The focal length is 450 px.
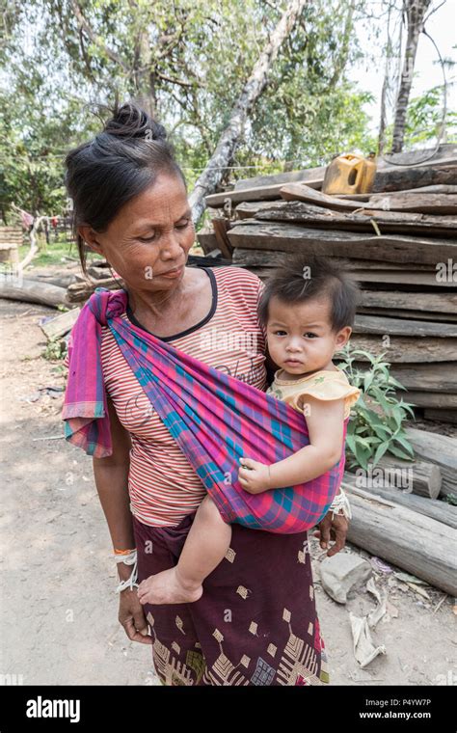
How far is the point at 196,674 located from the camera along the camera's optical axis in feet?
4.52

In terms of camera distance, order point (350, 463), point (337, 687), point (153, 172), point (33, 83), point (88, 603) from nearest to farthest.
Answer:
point (153, 172), point (337, 687), point (88, 603), point (350, 463), point (33, 83)

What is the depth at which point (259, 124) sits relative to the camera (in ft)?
32.4

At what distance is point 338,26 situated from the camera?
9172 mm

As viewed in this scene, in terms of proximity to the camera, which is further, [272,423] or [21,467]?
[21,467]

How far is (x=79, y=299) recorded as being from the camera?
259 inches

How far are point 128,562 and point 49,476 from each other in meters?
2.78

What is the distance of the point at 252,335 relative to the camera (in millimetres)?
1254

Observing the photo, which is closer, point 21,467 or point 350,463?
point 350,463

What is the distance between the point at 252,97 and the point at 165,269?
338 inches

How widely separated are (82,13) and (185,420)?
12441 mm

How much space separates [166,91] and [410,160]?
26.9ft

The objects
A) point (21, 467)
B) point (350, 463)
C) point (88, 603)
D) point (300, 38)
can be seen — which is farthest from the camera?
point (300, 38)

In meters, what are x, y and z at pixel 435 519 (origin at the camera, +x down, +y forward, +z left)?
(0.95, 2.80, -1.28)

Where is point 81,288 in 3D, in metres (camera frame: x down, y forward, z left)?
(-1.11, 6.46, 2.10)

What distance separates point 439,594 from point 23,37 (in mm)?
14706

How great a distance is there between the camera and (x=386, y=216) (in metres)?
3.25

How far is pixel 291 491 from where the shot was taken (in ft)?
3.64

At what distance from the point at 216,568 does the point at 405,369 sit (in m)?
2.86

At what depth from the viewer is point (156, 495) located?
120cm

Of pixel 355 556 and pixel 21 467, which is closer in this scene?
pixel 355 556

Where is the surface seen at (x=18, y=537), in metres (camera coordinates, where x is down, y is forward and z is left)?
(1.21, 3.18, 1.48)

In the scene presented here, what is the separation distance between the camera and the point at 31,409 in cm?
516
